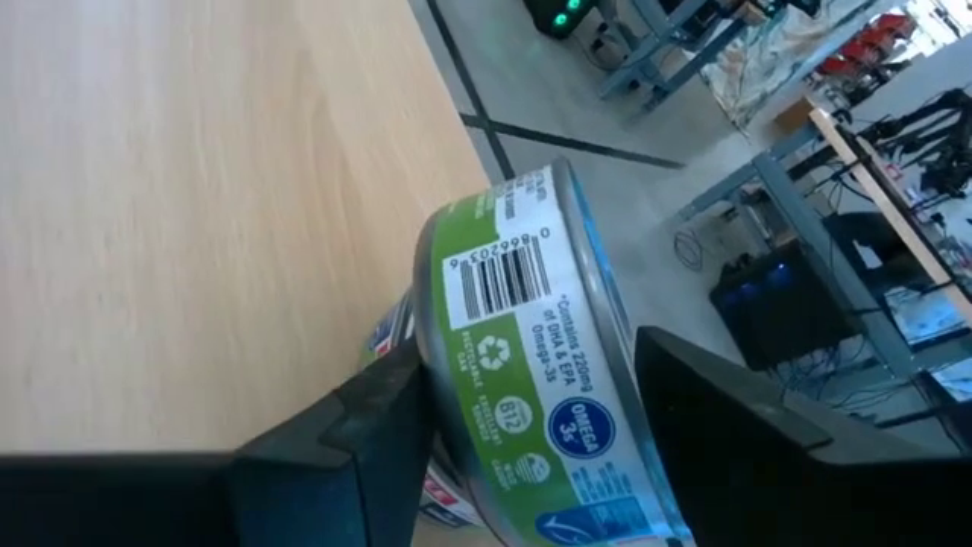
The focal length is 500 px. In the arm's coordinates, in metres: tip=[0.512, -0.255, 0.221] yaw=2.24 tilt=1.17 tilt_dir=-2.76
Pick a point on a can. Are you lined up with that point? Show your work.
Can: pixel (521, 319)
Spot straight below the gripper: (537, 359)
Error right in the image ≈ -0.017 m
Error up in the image ≈ -0.006 m (measured in the arm's xy plane; from this camera angle, the point appears above the landing spot)
Image right, in the arm's axes = (cos(yaw), sin(yaw)) = (cos(2.24), sin(2.24)) = (-0.620, 0.784)
Image up, in the arm's axes = (-sin(yaw), cos(yaw)) = (-0.784, -0.620)
Move = error right * image right + error up * image up = -0.017 * (-0.620, 0.784) + (-0.006) * (-0.784, -0.620) = (0.015, -0.010) m
Goal = tip + move = (0.512, -0.255) + (0.015, -0.010) = (0.527, -0.265) m
Length of the move = sqrt(0.015^2 + (-0.010)^2) = 0.018 m
Lined up (within 0.02 m)? 0.018 < 0.02, so yes
